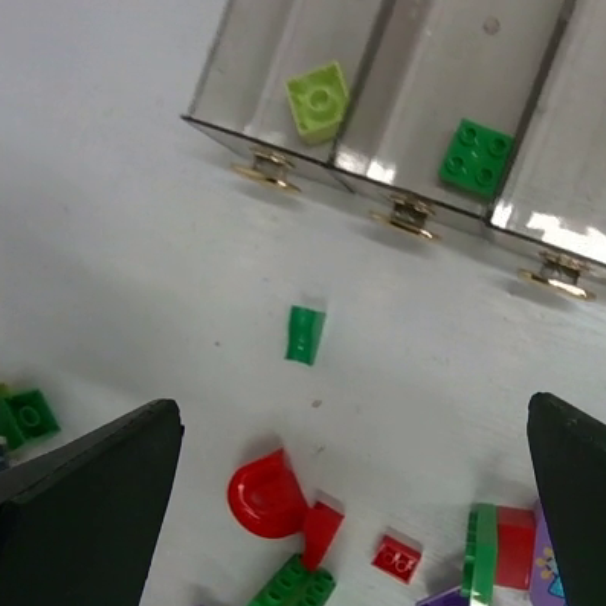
- To shift a zoomed-in viewing window from the green brick at (473, 165) over to the green cube at (20, 417), would the window move right or left?
- Left.
- From this camera angle, which side of the green brick at (473, 165) should you avoid searching to find the green cube at (20, 417): left or right?
- Right.
- If fog creeps into the image from the bottom edge, which of the green brick at (473, 165) or the green cube at (20, 417) is swallowed first?
- The green cube.
